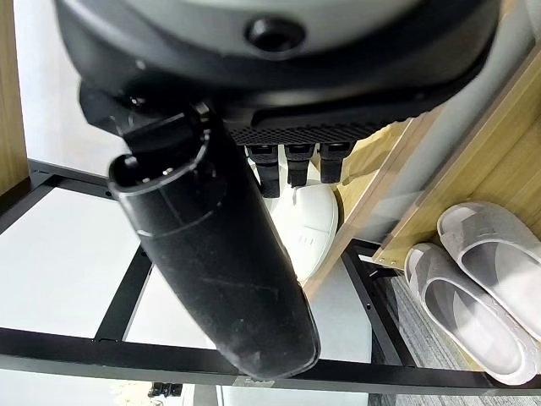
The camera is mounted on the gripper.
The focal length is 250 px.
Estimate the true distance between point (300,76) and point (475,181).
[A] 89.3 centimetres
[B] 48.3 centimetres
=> [B] 48.3 centimetres
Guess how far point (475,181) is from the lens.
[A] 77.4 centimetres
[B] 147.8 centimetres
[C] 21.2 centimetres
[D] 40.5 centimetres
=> [D] 40.5 centimetres
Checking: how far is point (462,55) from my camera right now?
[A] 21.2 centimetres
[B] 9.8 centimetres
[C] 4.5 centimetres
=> [C] 4.5 centimetres
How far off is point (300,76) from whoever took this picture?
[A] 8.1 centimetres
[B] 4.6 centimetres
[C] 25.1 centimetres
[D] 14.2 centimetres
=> [B] 4.6 centimetres
